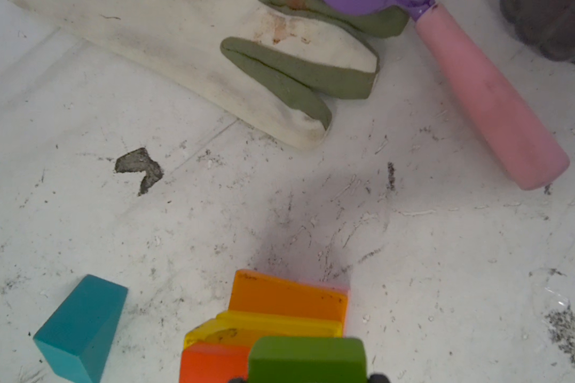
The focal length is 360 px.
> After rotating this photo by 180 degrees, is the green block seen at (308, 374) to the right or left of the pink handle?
right
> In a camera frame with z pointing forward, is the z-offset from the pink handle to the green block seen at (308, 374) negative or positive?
negative
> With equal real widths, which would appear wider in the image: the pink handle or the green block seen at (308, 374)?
the green block
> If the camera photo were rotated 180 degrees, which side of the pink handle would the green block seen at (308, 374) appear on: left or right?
right
